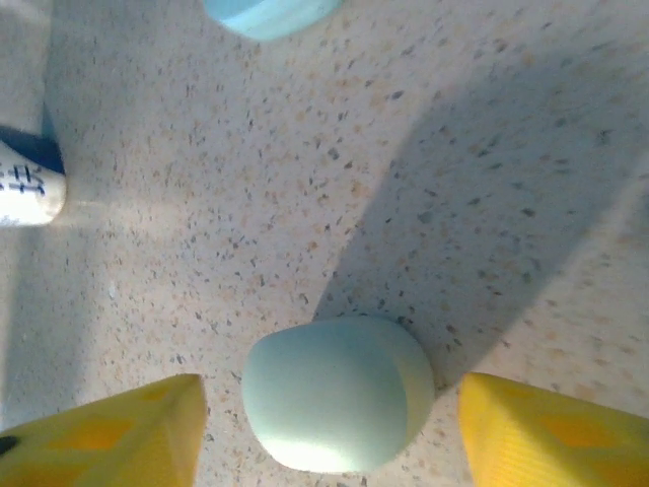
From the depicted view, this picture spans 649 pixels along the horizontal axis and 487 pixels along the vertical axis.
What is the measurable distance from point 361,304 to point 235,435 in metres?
0.086

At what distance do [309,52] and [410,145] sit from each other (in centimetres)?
5.6

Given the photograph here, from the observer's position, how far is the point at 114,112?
0.228m

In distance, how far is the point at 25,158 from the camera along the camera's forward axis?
9.74 inches

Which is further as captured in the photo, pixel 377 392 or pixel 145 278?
pixel 145 278

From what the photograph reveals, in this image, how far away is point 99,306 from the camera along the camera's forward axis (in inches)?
9.35

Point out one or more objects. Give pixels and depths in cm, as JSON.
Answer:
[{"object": "pale blue-green charging case", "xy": [338, 395], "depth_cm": 9.5}]

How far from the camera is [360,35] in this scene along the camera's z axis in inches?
5.13

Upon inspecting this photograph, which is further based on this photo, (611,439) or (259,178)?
(259,178)

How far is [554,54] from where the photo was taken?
0.097 metres

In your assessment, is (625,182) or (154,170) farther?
(154,170)

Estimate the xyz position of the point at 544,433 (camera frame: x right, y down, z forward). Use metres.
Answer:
(0.035, 0.030, 0.063)

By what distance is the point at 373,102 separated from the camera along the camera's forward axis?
128 mm

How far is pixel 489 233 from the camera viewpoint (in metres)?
0.106

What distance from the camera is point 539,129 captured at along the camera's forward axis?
0.099 m

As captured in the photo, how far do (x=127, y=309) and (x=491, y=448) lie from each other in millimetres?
201

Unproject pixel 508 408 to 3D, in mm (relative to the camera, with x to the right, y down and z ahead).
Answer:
(33, 29, 71)

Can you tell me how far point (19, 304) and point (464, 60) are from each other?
0.370 meters
